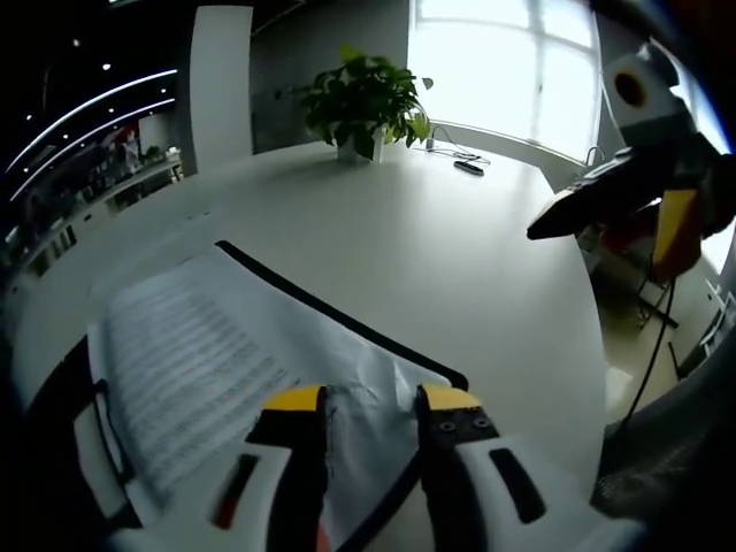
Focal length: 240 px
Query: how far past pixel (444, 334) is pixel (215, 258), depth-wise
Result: 0.06 m
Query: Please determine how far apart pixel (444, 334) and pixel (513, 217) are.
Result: 0.32 m
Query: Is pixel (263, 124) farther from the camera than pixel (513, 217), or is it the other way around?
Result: pixel (263, 124)
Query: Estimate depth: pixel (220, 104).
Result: 1.70 m
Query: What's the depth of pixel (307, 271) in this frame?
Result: 0.23 m
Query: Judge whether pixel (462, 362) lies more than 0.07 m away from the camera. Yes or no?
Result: yes
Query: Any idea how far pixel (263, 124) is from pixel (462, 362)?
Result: 3.59 m
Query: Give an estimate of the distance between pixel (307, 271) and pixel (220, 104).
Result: 2.79 m
